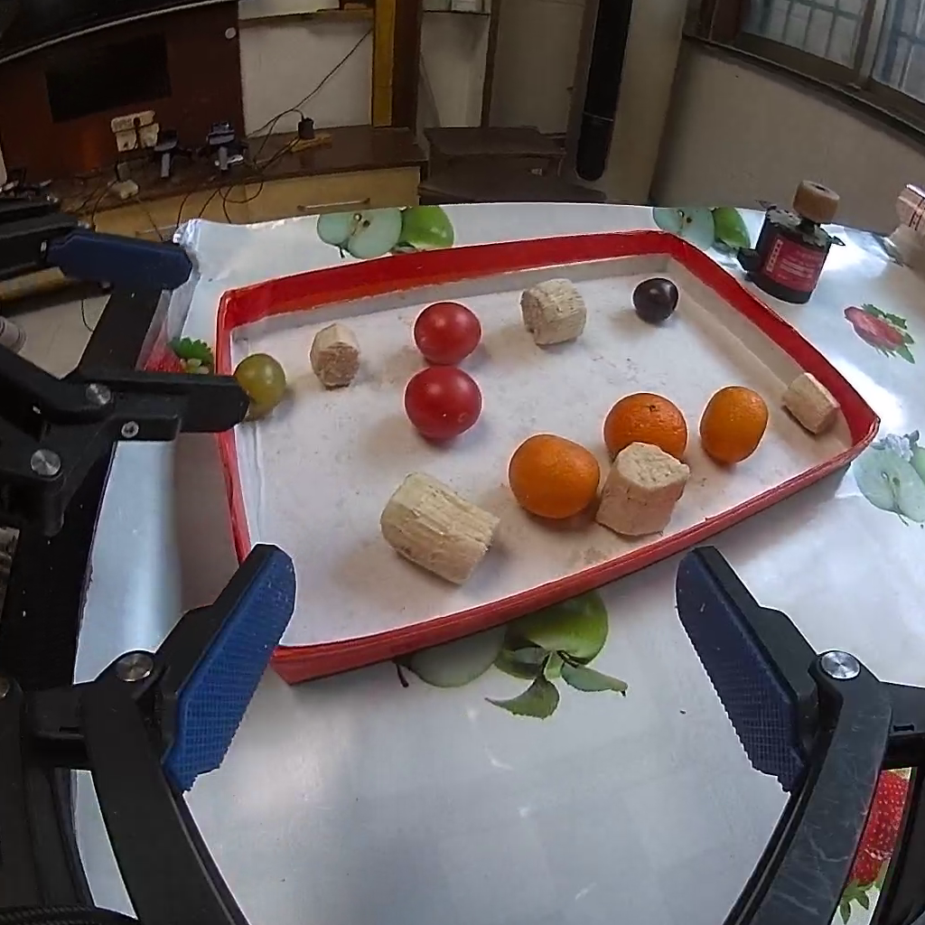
How wide is the red tomato at pixel (440, 400), for grasping purposes? Measure in metres. Tell me briefly. -> About 0.031 meters.
The pale compressed block at pixel (646, 481) and the red tomato at pixel (440, 400): which is further from the camera? Tell me briefly. -> Farther: the red tomato
Could you figure out which of the red-rimmed tray and the dark fruit at pixel (656, 298) is farther away? Answer in a sentence. -> The dark fruit is further away.
